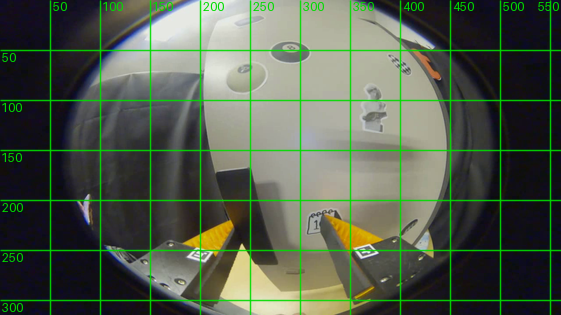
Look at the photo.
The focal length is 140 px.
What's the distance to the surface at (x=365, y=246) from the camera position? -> 71 mm
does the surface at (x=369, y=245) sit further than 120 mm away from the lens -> No
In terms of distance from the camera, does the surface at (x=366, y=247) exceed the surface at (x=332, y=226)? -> No
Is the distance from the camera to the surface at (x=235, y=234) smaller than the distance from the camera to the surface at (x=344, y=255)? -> No
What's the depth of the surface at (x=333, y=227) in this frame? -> 118 mm
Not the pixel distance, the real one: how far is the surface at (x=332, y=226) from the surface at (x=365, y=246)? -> 50 mm
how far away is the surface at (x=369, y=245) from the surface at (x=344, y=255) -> 19 mm
